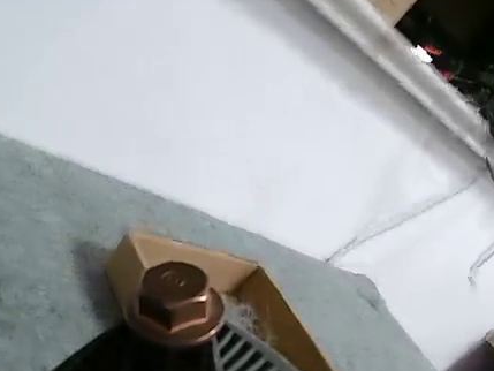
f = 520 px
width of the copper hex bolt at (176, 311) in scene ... 0.8 inches
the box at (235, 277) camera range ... 18.1 inches
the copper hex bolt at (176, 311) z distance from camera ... 4.4 inches
